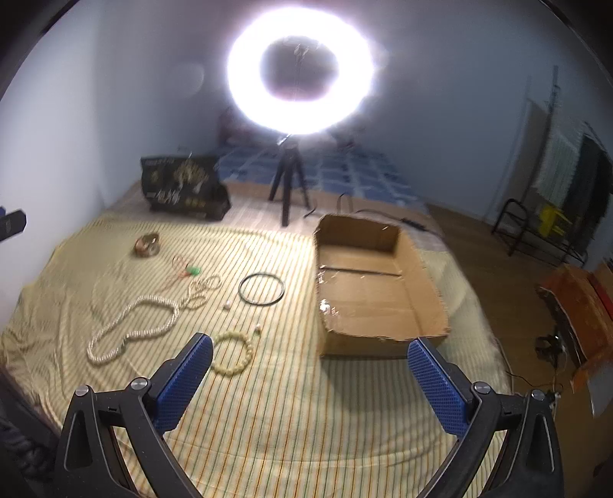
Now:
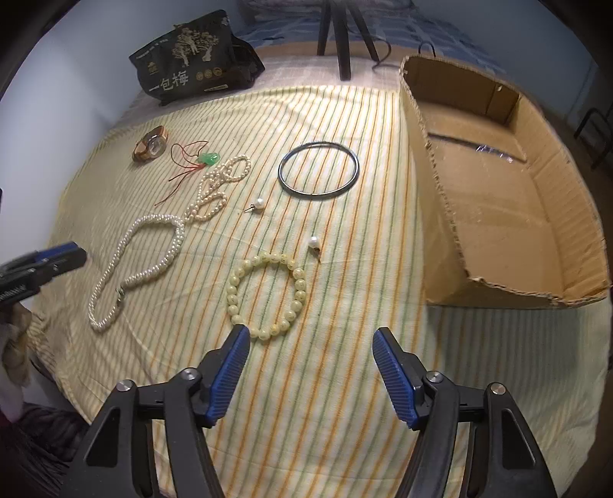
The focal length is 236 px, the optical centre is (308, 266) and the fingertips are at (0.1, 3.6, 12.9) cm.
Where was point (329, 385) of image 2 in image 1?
[267, 398]
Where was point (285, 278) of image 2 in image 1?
[241, 344]
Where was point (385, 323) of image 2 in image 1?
[296, 367]
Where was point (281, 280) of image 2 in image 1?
[239, 345]
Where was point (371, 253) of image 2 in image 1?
[288, 333]
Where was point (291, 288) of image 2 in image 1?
[245, 349]
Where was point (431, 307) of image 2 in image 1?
[322, 359]
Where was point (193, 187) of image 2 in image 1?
[183, 287]
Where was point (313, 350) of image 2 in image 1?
[257, 380]
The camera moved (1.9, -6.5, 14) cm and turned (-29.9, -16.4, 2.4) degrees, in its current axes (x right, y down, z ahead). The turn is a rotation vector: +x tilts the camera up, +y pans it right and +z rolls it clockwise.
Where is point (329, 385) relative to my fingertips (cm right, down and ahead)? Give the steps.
Match in image 1: (267, 398)
Lens distortion: too large to triangulate
Depth ≈ 13.7 cm
Right of the camera ≈ 1.3 cm
Down from the camera ≈ 7.7 cm
From the fingertips = (right, down, depth) − fingertips = (1.3, 7.7, 13.7) − (0.1, 3.6, 12.9) = (1.2, 4.1, 0.8) cm
Would closing now pinch that exact spot? no
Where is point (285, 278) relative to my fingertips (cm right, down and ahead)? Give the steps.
Match in image 1: (241, 344)
Lens distortion: too large to triangulate
Depth ≈ 16.6 cm
Right of the camera = (x − centre x) × depth / focal length = (285 − 308) × 16.6 / 236 = -1.6 cm
Down from the camera = (y − centre y) × depth / focal length = (278 − 266) × 16.6 / 236 = 0.8 cm
From the fingertips = (right, down, depth) − fingertips = (-1.6, 0.8, 16.6) − (0.1, 3.6, 12.9) = (-1.7, -2.8, 3.7) cm
Would closing now pinch that exact spot? no
